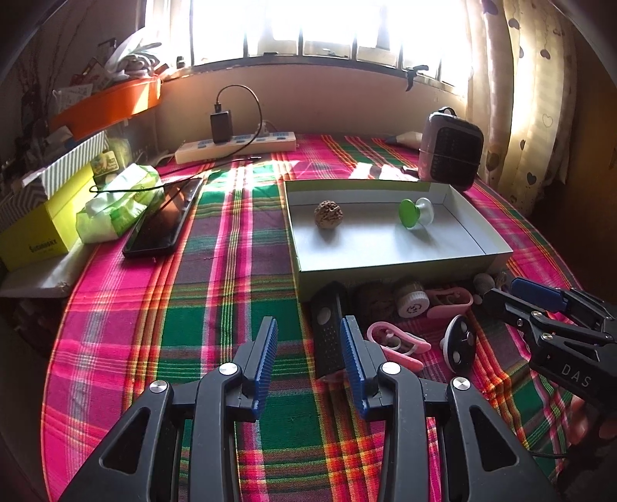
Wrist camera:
Along the image's horizontal, which way should someone push the phone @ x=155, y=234 to move it toward the pink clip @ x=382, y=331, left or right? Answer: Right.
Should the camera pan right to bring the phone to the centre of the shot? Answer: No.
If you convert top-origin pixel y to y-up coordinates using y' = height - y, which has the smaller y', the pink clip or the brown wrinkled walnut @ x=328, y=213? Answer: The pink clip.
If a sensor reports each object's distance from the lens in meters, which reading would be higher, the pink clip or the brown wrinkled walnut? Answer: The brown wrinkled walnut.
If the camera fired its flash, would the pink clip catch less of that light than the brown wrinkled walnut? Answer: No.
If a level laser beam moves downward across the image from its top, which of the brown wrinkled walnut or the pink clip does it cross first? Answer: The brown wrinkled walnut.
